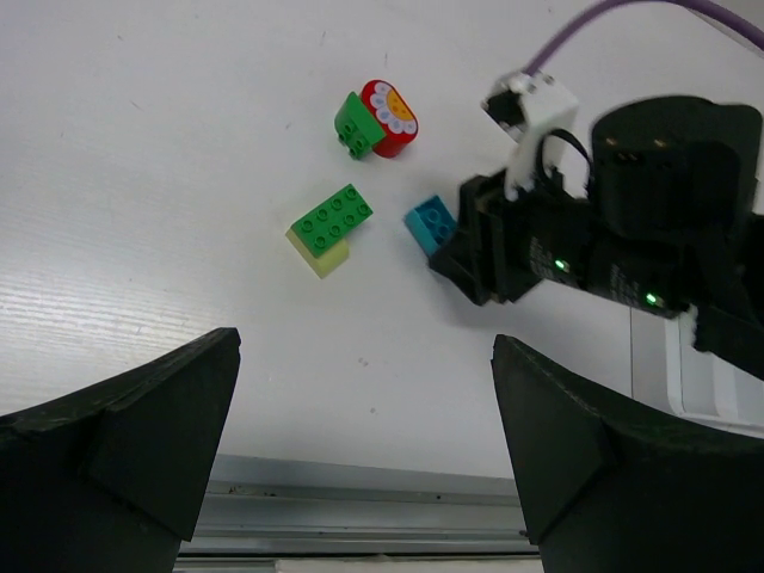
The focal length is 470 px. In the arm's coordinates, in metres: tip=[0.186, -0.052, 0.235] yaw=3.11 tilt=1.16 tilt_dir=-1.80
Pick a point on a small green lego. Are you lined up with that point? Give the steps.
Small green lego: pixel (359, 130)
Going straight down, the gripper lands at: (247, 374)
Offset right in the image: about 0.072 m
Offset up in the image: about 0.203 m
Image right, in the arm's axes = (cos(yaw), sin(yaw)) = (cos(3.11), sin(3.11)) = (-1.000, 0.032)
Image up, in the arm's axes = (-sin(yaw), cos(yaw)) = (-0.032, -1.000)
Move = offset right * image right + offset up * image up = 0.072 * (-1.000, 0.032) + 0.203 * (-0.032, -1.000) = (-0.078, -0.201) m
New position = tip + move = (0.186, -0.052) + (-0.078, -0.201) = (0.108, -0.253) m
Distance to move = sqrt((-0.078)^2 + (-0.201)^2) = 0.216 m
Lined up (within 0.02 m)? 0.216 >= 0.02, so no
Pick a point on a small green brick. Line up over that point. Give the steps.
Small green brick: pixel (343, 211)
Going straight down, the gripper lands at: (247, 374)
Offset right in the image: about 0.061 m
Offset up in the image: about 0.130 m
Image right, in the arm's axes = (cos(yaw), sin(yaw)) = (cos(3.11), sin(3.11)) = (-1.000, 0.032)
Image up, in the arm's axes = (-sin(yaw), cos(yaw)) = (-0.032, -1.000)
Move = offset right * image right + offset up * image up = 0.061 * (-1.000, 0.032) + 0.130 * (-0.032, -1.000) = (-0.065, -0.128) m
New position = tip + move = (0.186, -0.052) + (-0.065, -0.128) = (0.121, -0.180) m
Distance to move = sqrt((-0.065)^2 + (-0.128)^2) = 0.144 m
Lined up to begin with (within 0.02 m)? 0.144 >= 0.02, so no
